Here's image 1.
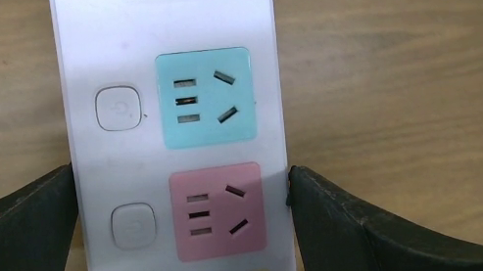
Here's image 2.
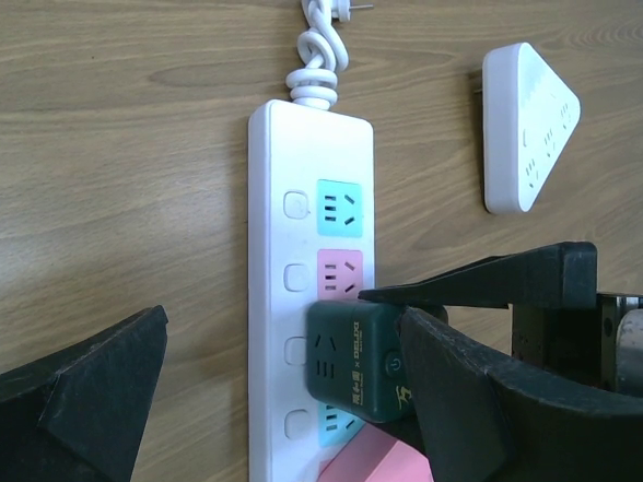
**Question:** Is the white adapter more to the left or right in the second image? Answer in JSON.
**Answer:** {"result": "right"}

